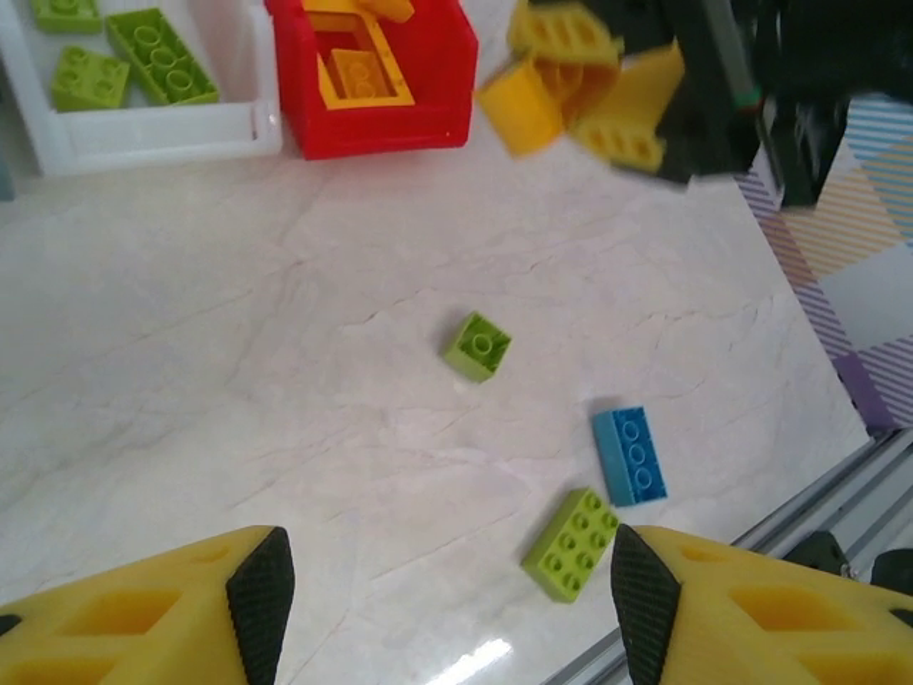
(1) Please estimate the real-world length of the green brick at [569, 544], taking its longest visible dimension. Measure in mm.
Solution: 67 mm
(2) I'd like to know the distance between the green brick at [569, 544] and the blue brick at [629, 453]. Measure in mm.
Solution: 78 mm
(3) What would you say the width of the green brick at [569, 544] is in mm?
Solution: 37 mm
(4) What depth would a depth sensor at the camera report for the green brick at [569, 544] in mm?
Solution: 335 mm
